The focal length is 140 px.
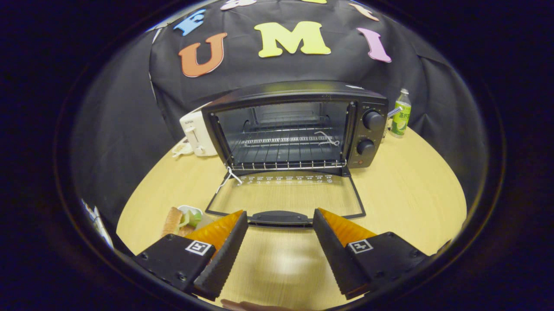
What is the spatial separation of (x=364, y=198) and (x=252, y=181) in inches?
9.32

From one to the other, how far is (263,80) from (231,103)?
469 mm

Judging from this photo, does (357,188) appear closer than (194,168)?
Yes

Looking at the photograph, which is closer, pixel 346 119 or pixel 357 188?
pixel 346 119

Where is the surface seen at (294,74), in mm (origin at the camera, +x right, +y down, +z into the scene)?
(66, -449, 522)

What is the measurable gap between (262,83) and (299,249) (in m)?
0.691

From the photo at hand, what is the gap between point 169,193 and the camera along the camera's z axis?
11.91 inches

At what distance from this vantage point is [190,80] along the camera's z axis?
52.9 cm

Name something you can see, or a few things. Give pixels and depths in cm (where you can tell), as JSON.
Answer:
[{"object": "green bottle", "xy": [401, 113]}, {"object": "white toaster", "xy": [195, 134], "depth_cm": 35.4}, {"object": "oven door", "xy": [286, 196], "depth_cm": 26.5}]

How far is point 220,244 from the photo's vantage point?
0.260ft

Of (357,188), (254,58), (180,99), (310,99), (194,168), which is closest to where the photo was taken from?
(310,99)

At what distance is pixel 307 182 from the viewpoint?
28.6cm

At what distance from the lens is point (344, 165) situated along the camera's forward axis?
0.262 metres

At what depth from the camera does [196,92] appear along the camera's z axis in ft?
1.893

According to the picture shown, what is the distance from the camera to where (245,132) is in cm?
38.6

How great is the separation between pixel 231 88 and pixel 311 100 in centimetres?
56.6

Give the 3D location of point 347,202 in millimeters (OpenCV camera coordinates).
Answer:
(125, 88, 232)

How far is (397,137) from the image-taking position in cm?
34.9
